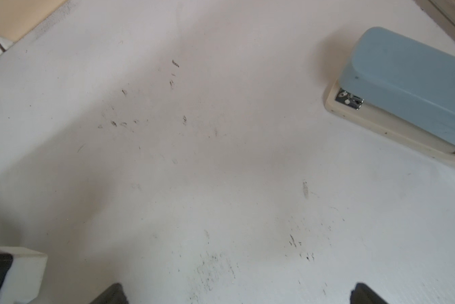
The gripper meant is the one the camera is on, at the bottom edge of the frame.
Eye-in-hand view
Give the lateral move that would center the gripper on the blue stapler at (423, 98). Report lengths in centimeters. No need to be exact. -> Right 11 centimeters
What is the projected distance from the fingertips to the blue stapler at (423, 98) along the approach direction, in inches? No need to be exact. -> 3 inches
